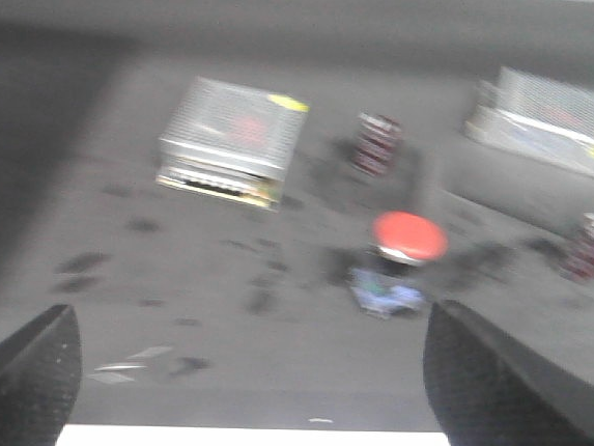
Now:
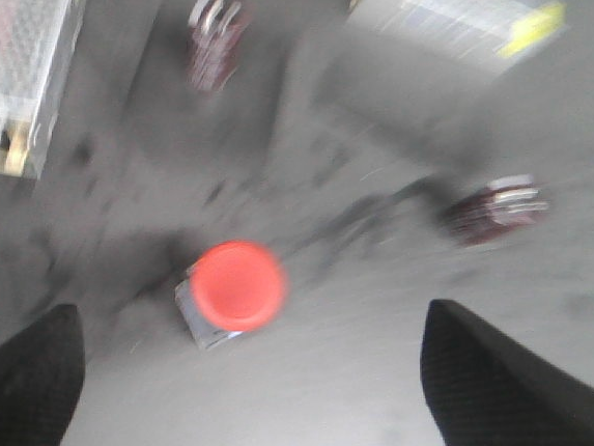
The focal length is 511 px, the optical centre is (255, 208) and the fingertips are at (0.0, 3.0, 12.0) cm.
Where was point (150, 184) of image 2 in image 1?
[337, 222]
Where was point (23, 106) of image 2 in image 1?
[273, 170]
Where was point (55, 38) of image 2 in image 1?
[294, 137]
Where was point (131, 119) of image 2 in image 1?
[322, 191]
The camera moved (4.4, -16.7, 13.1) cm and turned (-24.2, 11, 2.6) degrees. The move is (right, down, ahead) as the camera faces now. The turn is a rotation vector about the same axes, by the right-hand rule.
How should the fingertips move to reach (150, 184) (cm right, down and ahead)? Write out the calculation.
Match in image 1: (337, 222)
Lens distortion: small
With the camera's turn undone = (337, 222) rotated by (24.2, -11, -2.6) degrees = (235, -6)
Shift in y = -6 - 184 = -190 px
Pixels from centre = -6 - 208 = -214 px
Depth = (focal length * move down - pixels from centre * move ahead) / shift = (511 * (-16.7) - (-214) * 13.1) / (-190) = (-8533.7 - (-2803.4)) / (-190) = -5730.3 / (-190) = 30.2 cm
Right of the camera = (x - centre x) * depth / focal length = (150 - 255) * 30.2 / 511 = -6.2 cm
Down from the camera = (y - centre y) * depth / focal length = (184 - 208) * 30.2 / 511 = -1.4 cm
Offset = (right, down, depth) - fingertips = (-6.2, -1.4, 30.2) - (0.0, 3.0, 12.0) = (-6.2, -4.4, 18.2) cm
Is that point where the fingertips would close? no
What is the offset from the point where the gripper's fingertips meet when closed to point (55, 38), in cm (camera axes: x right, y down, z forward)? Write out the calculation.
Match in image 1: (294, 137)
Lens distortion: small
With the camera's turn undone = (294, 137) rotated by (24.2, -11, -2.6) degrees = (183, -114)
Shift in y = -114 - 38 = -152 px
Pixels from centre = -114 - 208 = -322 px
Depth = (focal length * move down - pixels from centre * move ahead) / shift = (511 * (-16.7) - (-322) * 13.1) / (-152) = (-8533.7 - (-4218.2)) / (-152) = -4315.5 / (-152) = 28.4 cm
Right of the camera = (x - centre x) * depth / focal length = (55 - 255) * 28.4 / 511 = -11.1 cm
Down from the camera = (y - centre y) * depth / focal length = (38 - 208) * 28.4 / 511 = -9.4 cm
Offset = (right, down, depth) - fingertips = (-11.1, -9.4, 28.4) - (0.0, 3.0, 12.0) = (-11.1, -12.4, 16.4) cm
Is that point where the fingertips would close? no
